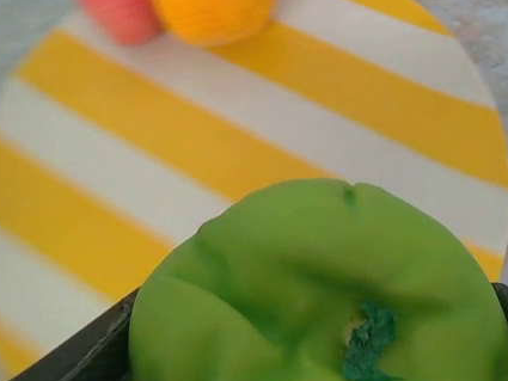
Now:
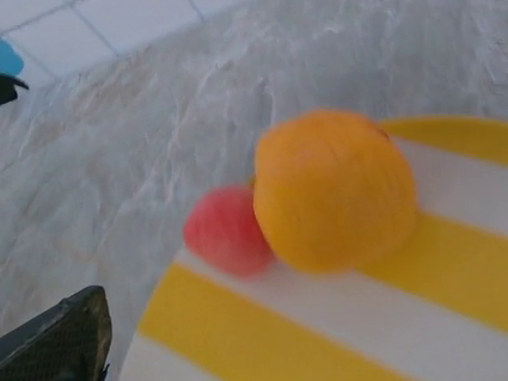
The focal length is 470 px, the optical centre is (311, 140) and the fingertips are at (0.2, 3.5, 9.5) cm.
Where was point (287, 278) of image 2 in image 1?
[158, 53]
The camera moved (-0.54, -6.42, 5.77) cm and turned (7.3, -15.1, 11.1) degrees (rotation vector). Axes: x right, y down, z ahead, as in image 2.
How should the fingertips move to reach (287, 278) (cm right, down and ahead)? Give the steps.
In image 1: (158, 53)
Lens distortion: small
Corrected for the turn = (158, 53) rotated by (-7.3, 15.1, -11.1) degrees = (280, 134)
Parallax in y = 134 − 278 = -144 px
Pixels from centre = 134 − 140 = -6 px
Depth = (focal length × move down − pixels from centre × move ahead) / parallax = (470 × (-6.42) − (-6) × 5.77) / (-144) = (-3017.4 − (-34.62)) / (-144) = -2982.78 / (-144) = 20.7 cm
Right of the camera = (x − centre x) × depth / focal length = (287 − 311) × 20.7 / 470 = -1.1 cm
Down from the camera = (y − centre y) × depth / focal length = (278 − 140) × 20.7 / 470 = 6.1 cm
Offset = (right, down, depth) − fingertips = (-1.1, 6.1, 20.7) − (0.2, 3.5, 9.5) = (-1.3, 2.6, 11.2) cm
Between the fingers? no
